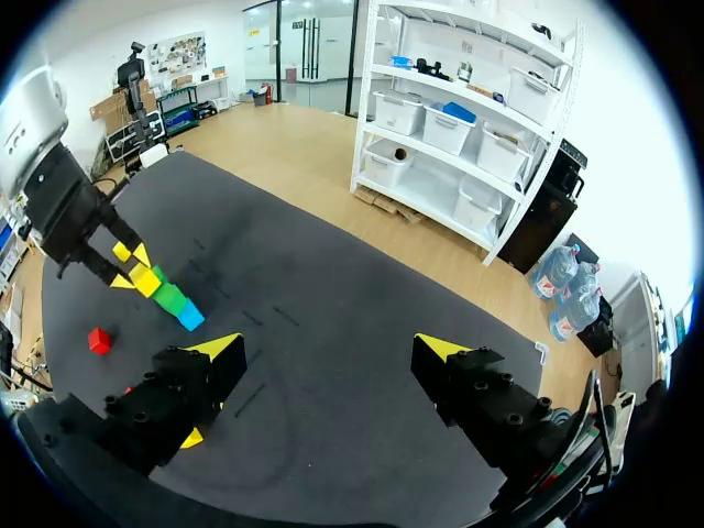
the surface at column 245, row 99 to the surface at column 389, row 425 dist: 451.2 centimeters.
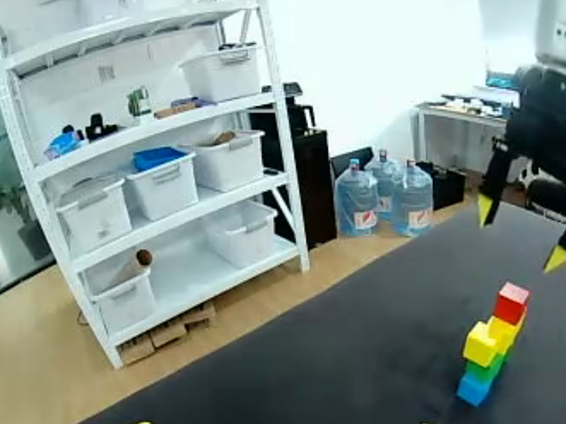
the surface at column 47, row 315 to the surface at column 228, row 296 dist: 124.4 centimeters.
